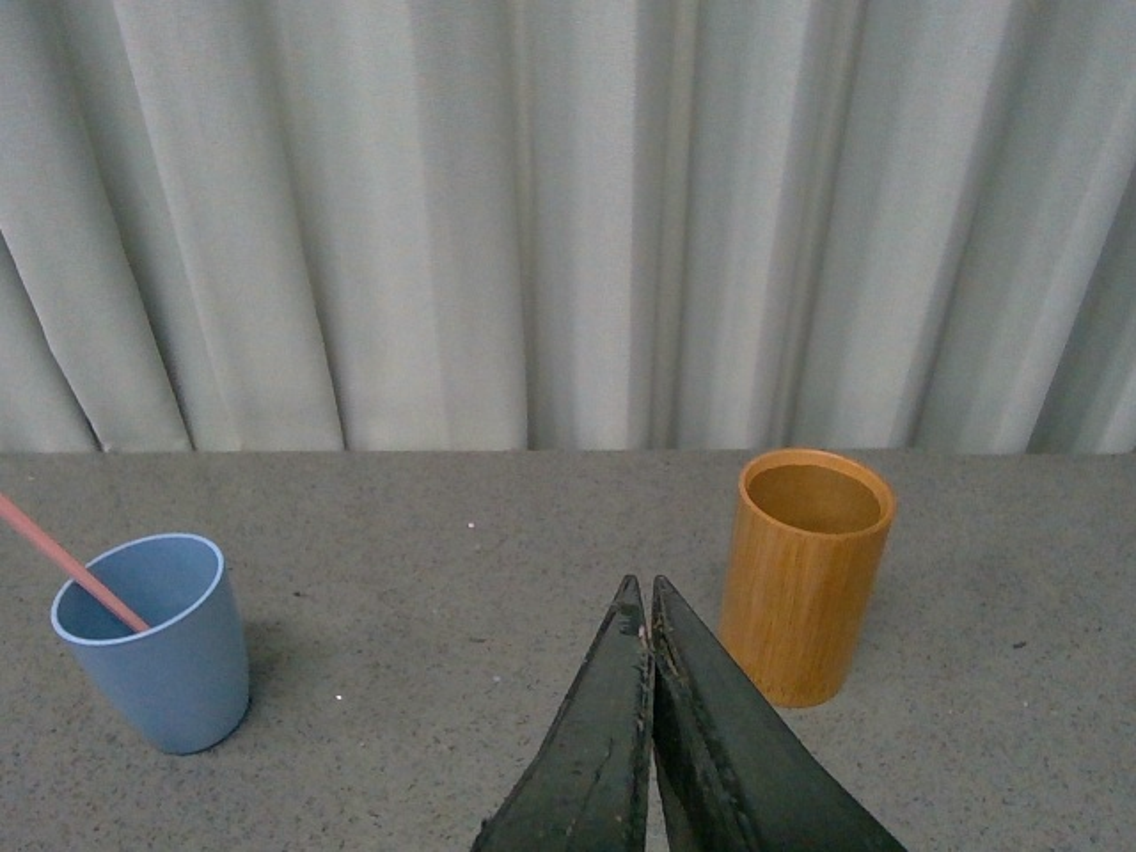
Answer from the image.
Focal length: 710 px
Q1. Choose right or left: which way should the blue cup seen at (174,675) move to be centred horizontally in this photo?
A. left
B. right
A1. B

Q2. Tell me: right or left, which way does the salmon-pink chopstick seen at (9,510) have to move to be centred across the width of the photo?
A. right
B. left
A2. A

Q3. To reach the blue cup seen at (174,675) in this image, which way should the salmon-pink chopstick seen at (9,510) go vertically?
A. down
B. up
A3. A

